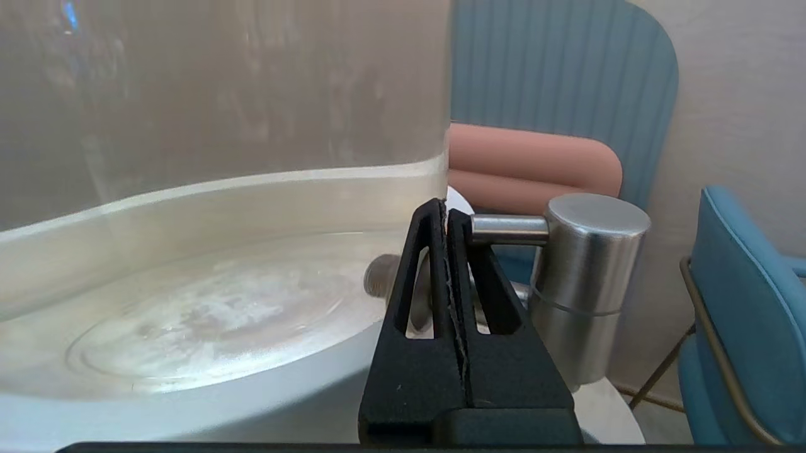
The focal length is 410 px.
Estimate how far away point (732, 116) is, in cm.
86.9
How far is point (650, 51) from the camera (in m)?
0.861
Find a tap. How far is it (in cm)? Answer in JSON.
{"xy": [589, 284], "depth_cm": 11.6}
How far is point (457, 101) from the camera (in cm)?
107.2
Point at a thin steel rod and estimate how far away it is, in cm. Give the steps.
Location: (509, 229)
Opposite edges: (471, 229), (548, 230)
Apparent size = sqrt((548 - 471)^2 + (230 - 229)^2) = 77 px
Physical size: about 2.4 cm
Depth = focal length * physical size / apparent size = 410 * 2.4 / 77 = 12.8 cm
